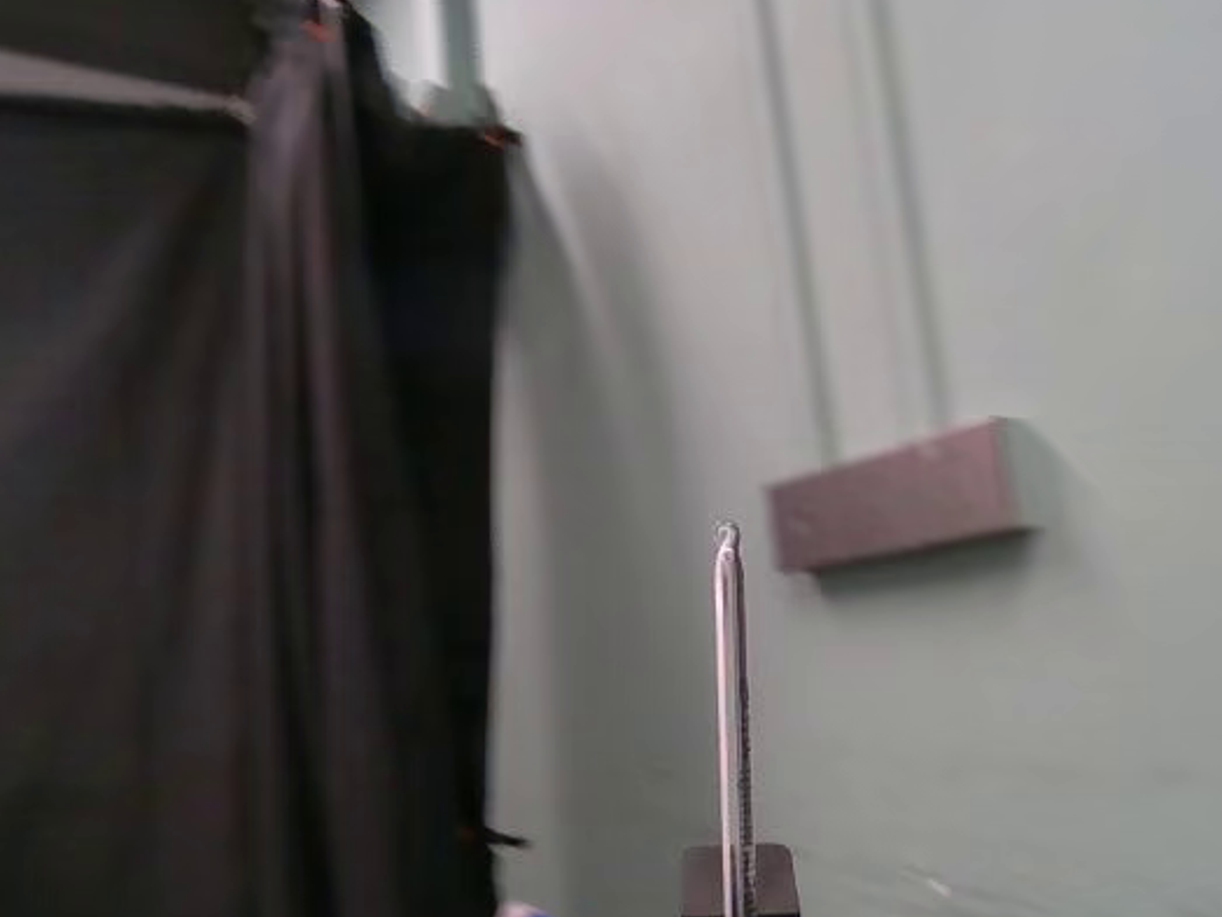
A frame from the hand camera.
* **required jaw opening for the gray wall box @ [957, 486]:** 86 millimetres
